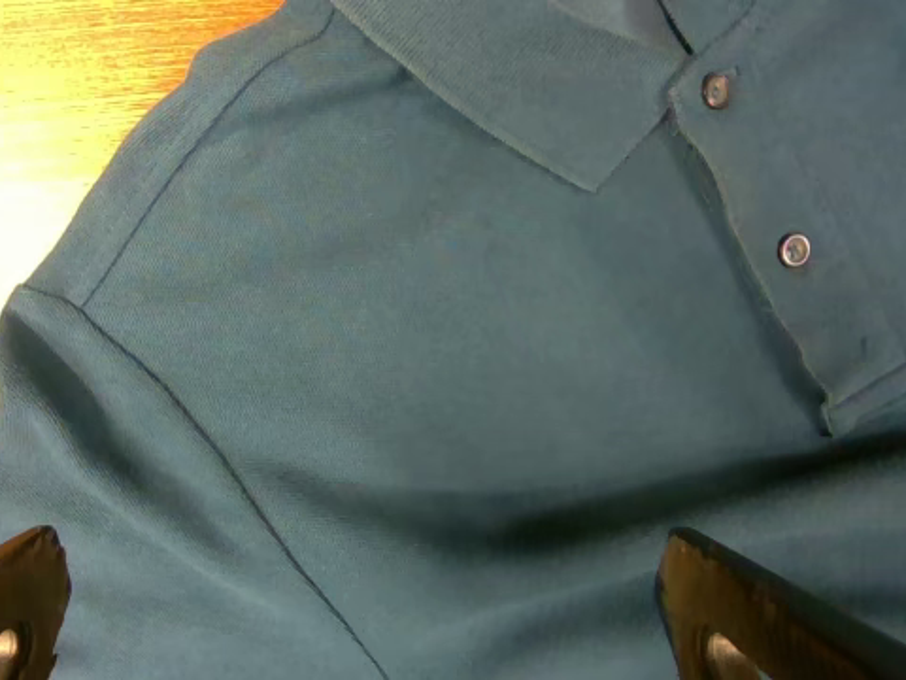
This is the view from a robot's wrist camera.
Q: With x increasing to the right across the image, is the x-coordinate of the button at x=795, y=244 less than that of the collar at x=552, y=68?
A: No.
Q: If the collar at x=552, y=68 slid straight toward the gripper, which way would it move across this image, left or right?
A: Left.
Q: A horizontal line sweeps up the photo from the bottom edge. Which of the collar at x=552, y=68 or the button at x=795, y=244 does it touch first?
A: The button.
Q: From the camera's view, if the gripper moved a little rightward, would the space between it and the button at x=795, y=244 get larger or smaller?
A: Smaller.
